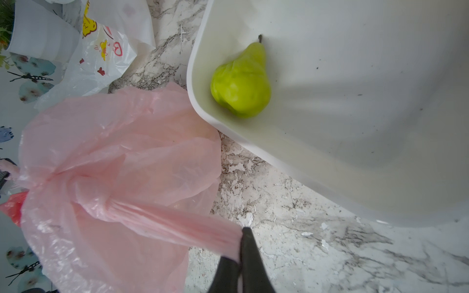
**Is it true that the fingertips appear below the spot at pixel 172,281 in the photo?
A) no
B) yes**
A

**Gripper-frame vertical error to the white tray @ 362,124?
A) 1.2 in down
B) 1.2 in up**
B

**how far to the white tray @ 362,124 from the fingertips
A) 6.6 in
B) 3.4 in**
A

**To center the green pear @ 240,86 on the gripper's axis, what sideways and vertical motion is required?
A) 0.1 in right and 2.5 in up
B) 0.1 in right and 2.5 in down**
A

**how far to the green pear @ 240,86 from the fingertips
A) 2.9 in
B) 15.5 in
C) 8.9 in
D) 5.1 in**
D

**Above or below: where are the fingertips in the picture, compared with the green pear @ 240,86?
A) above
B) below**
B

